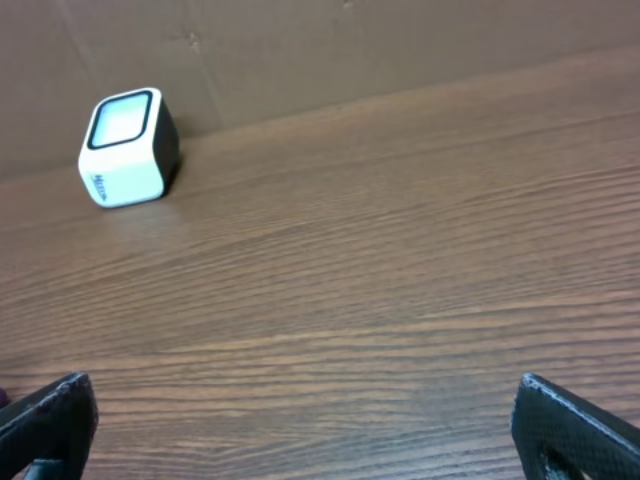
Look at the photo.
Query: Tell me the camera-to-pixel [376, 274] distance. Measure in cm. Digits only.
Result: 31.2
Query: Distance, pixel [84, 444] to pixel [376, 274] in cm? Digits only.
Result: 24.1
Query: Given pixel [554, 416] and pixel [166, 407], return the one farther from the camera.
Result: pixel [166, 407]
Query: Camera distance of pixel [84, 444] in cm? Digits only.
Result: 8.9
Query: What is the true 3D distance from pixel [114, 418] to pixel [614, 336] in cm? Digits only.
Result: 29.3
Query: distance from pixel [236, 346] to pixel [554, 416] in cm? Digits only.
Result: 23.1
